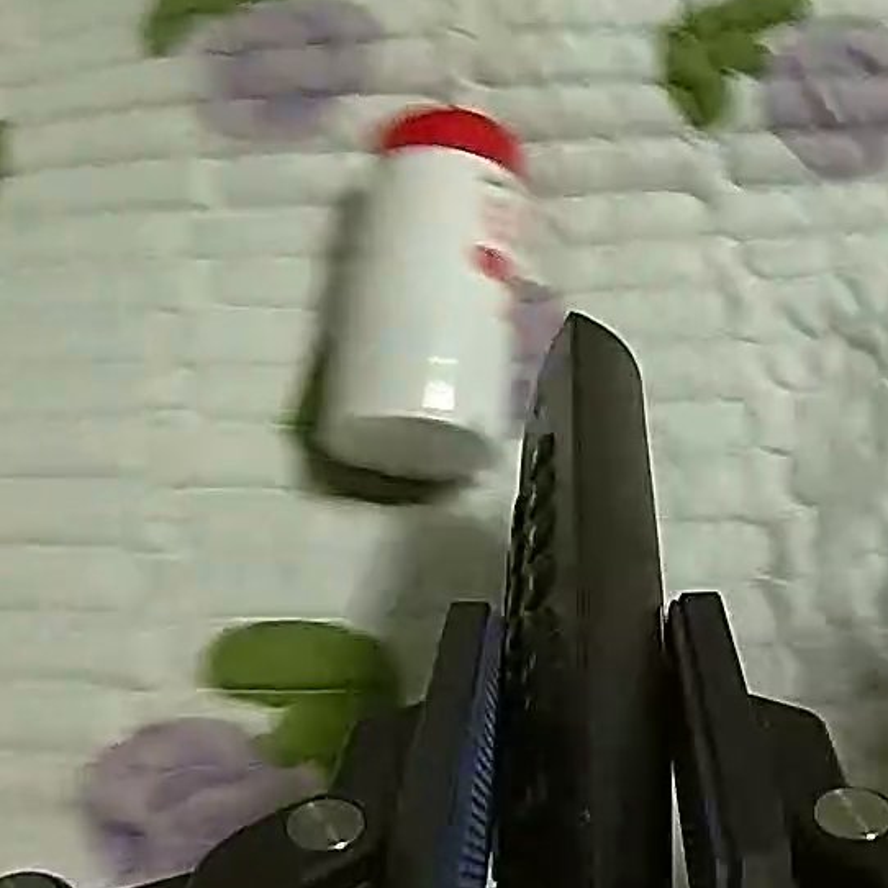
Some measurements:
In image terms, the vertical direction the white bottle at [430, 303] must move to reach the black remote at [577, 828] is down.
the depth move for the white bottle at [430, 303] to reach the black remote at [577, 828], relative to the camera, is closer
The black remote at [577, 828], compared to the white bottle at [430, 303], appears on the right side in the image.
